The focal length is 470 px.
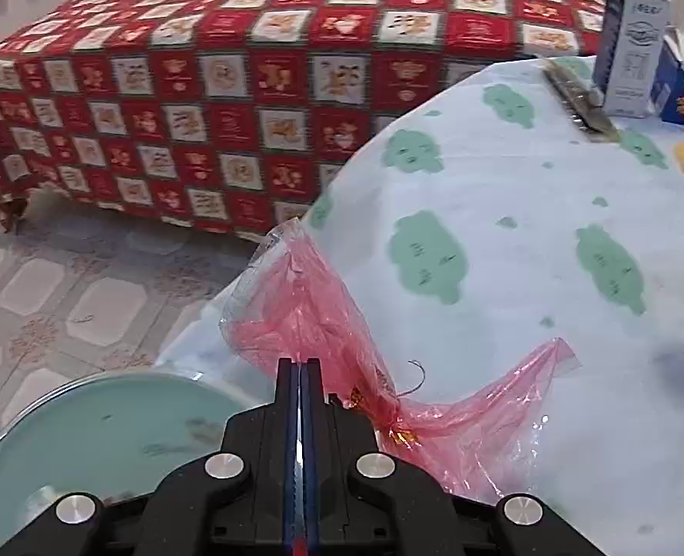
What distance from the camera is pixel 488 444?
0.437 ft

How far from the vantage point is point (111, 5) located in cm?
87.9

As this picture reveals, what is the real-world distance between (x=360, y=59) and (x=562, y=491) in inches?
23.19

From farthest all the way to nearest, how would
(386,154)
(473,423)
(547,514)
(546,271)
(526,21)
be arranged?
(526,21) > (386,154) > (546,271) > (473,423) > (547,514)

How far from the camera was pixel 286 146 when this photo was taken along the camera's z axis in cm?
76.4

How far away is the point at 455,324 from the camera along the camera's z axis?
238 mm

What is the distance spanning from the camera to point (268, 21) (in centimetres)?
63.0

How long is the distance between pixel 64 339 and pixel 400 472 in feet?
3.725

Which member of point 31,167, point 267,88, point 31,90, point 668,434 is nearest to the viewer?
point 668,434

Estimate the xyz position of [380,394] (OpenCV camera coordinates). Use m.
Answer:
(0.011, 0.033, 0.132)

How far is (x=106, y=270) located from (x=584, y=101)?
3.728 ft

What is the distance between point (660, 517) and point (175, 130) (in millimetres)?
871

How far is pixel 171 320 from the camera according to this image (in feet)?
3.338

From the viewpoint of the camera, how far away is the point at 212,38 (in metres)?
0.644

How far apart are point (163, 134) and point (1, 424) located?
0.742m

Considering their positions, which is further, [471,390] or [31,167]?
[31,167]

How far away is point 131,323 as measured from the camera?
3.332 feet

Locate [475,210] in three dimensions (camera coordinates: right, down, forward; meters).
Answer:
(0.086, -0.043, 0.296)

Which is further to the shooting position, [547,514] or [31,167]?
[31,167]

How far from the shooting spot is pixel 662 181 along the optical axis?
0.321m

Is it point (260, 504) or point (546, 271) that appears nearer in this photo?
point (260, 504)

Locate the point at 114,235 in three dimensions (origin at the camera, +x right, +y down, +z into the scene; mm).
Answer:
(-633, -115, 1213)

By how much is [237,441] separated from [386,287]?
182 mm
